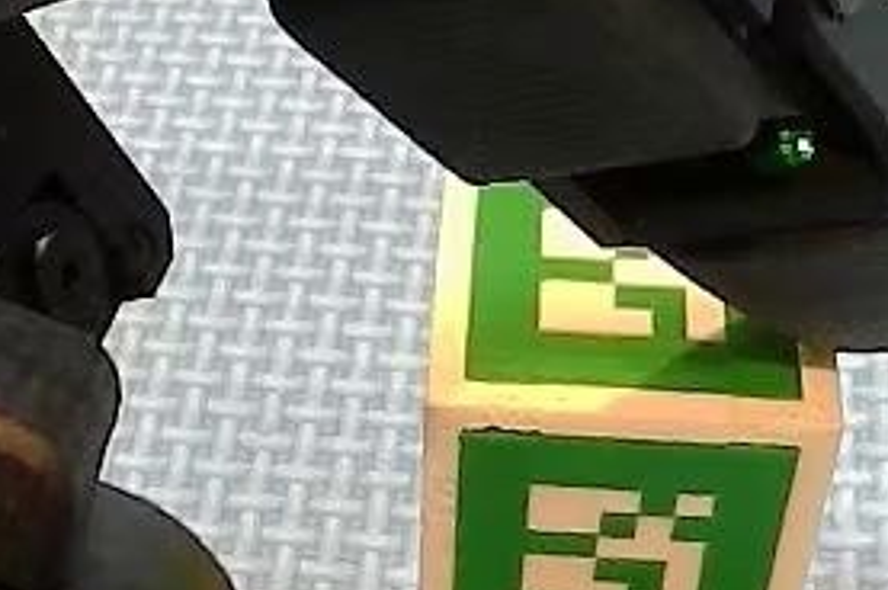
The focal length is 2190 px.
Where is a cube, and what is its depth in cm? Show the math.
Position in the image: (626, 440)
Edge pixels: (429, 415), (835, 446)
Apparent size = √((835 − 429)² + (446 − 415)²) = 407 px
Real size ≈ 3.1 cm
Depth = focal length × real size / apparent size = 2190 × 3.1 / 407 = 16.7 cm
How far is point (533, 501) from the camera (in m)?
0.171
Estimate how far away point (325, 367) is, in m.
0.218
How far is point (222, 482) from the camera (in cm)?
20.7
